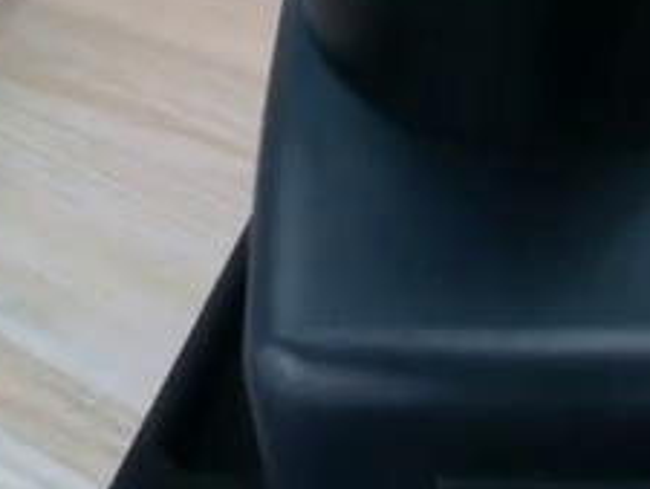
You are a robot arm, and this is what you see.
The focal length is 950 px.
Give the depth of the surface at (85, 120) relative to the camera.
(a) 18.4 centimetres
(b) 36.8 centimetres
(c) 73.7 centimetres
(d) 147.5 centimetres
b
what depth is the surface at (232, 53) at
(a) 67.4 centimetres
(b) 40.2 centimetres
b
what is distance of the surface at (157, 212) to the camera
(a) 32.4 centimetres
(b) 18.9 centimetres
a
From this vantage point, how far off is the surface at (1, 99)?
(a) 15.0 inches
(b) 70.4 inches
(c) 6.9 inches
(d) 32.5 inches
a
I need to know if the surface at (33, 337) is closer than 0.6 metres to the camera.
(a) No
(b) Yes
b
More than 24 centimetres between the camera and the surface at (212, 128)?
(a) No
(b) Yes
b
